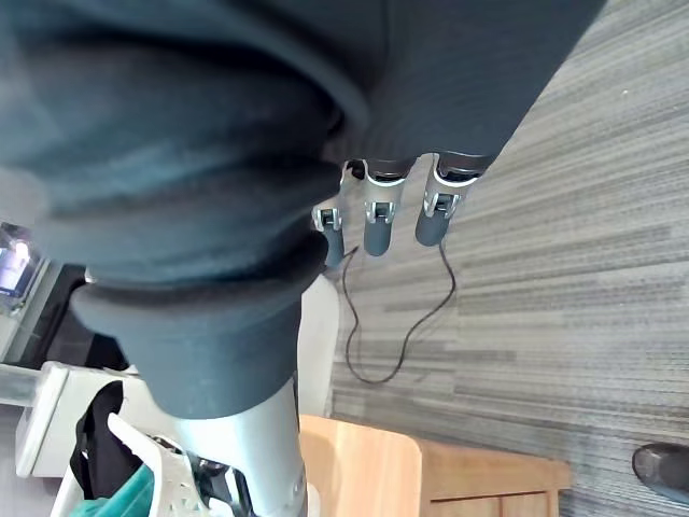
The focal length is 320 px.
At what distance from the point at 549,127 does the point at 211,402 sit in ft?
3.01

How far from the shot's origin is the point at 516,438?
0.60 meters

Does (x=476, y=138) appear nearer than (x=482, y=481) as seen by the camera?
Yes

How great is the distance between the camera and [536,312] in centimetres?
63.7

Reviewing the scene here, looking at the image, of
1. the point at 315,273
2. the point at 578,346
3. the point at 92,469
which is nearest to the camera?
the point at 315,273

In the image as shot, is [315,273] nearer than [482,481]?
Yes

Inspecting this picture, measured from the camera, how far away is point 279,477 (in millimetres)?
84

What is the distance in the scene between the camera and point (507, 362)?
0.65m

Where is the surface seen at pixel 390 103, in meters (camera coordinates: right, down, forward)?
(0.010, -0.031, 0.060)

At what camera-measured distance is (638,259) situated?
557mm

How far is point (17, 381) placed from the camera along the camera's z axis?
1.747 ft

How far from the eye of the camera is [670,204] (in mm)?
550

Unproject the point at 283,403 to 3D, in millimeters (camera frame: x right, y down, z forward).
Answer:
(-13, 31, 77)

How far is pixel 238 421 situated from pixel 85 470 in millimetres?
405

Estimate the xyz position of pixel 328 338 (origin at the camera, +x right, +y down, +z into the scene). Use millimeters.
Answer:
(-23, 193, 951)

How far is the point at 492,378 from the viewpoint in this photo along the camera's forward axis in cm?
65.8

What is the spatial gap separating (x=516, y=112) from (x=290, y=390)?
81mm

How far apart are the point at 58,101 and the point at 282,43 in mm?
27

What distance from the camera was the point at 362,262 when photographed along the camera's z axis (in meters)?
1.01

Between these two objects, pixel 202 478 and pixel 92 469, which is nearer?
pixel 202 478

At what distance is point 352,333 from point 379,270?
198mm

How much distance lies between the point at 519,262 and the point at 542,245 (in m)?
0.05

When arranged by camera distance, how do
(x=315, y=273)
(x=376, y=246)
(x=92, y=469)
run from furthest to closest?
(x=92, y=469) > (x=376, y=246) > (x=315, y=273)
